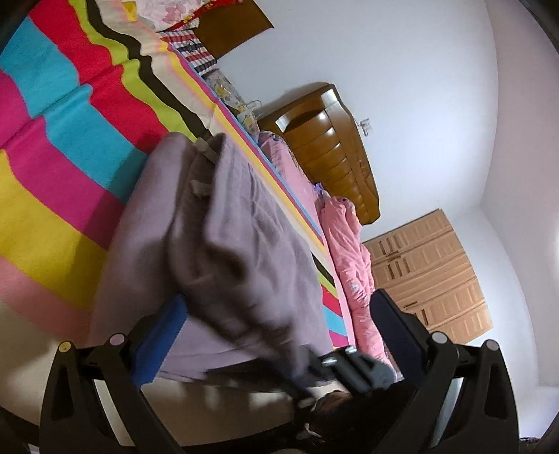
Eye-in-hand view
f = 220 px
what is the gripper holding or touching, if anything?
it seems to be touching the grayish purple fabric on the bed.

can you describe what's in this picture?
a black gripper reaches over a bed with colorful striped bedding and a grayish purple piece of fabric lying on it, with a wooden headboard and pale walls in the background.

From the camera, how far is the wooden headboard located at (334,149)? Tell me briefly.
Close to 1760 mm.

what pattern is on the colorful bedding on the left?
wide multicolored stripes

